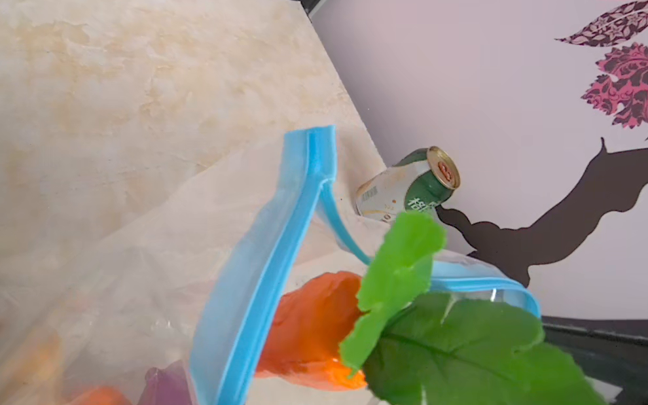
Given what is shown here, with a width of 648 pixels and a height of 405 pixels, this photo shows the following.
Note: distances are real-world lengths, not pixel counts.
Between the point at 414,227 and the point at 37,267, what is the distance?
11.86 inches

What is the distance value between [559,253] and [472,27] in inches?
12.02

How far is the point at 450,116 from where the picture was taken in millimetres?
714

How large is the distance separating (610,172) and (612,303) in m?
0.150

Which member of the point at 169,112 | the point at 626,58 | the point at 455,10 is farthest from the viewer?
the point at 455,10

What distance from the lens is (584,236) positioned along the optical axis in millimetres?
645

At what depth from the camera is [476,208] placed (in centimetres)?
71.5

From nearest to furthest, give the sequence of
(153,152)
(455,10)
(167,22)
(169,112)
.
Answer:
(153,152) < (169,112) < (167,22) < (455,10)

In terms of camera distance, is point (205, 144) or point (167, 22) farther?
point (167, 22)

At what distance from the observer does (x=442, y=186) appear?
0.547 m

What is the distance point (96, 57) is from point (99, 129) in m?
0.087

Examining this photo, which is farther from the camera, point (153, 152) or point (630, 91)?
point (630, 91)

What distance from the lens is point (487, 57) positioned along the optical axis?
0.673 metres

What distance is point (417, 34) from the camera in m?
0.725

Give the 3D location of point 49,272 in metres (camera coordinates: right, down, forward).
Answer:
(-0.213, 0.052, 0.304)

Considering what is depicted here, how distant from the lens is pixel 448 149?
723 mm

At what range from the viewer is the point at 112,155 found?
15.15 inches

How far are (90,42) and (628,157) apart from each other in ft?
2.038

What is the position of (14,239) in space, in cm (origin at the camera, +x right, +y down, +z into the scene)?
(-23.9, 2.7, 29.5)

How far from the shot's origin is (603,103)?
612 millimetres

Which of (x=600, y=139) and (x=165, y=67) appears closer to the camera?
(x=165, y=67)

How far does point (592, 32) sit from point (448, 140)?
0.200 m

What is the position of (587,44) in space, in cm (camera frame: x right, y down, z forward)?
(29.8, -17.7, 60.9)
